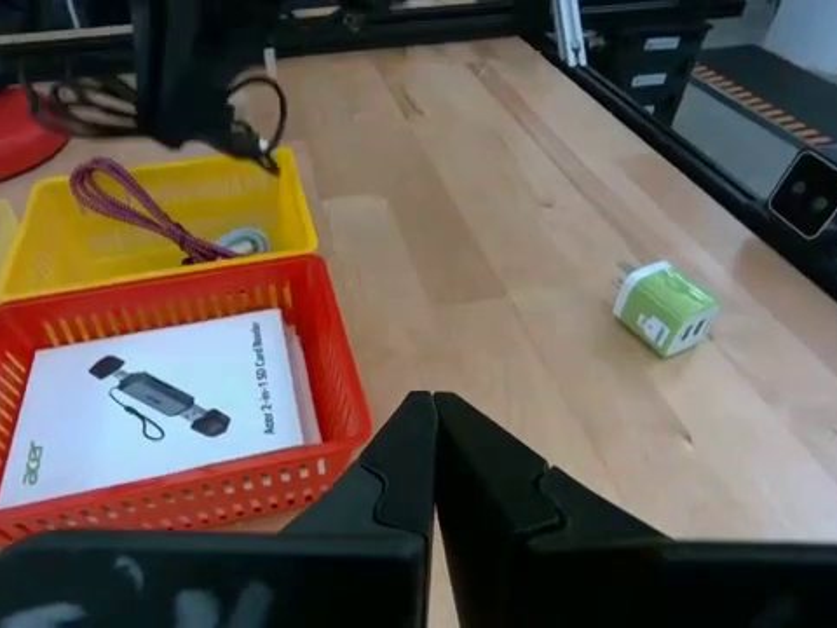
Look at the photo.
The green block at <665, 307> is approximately 0.049 meters in width.
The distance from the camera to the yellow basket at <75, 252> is 0.347 meters.
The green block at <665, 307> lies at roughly 0.285 meters from the camera.
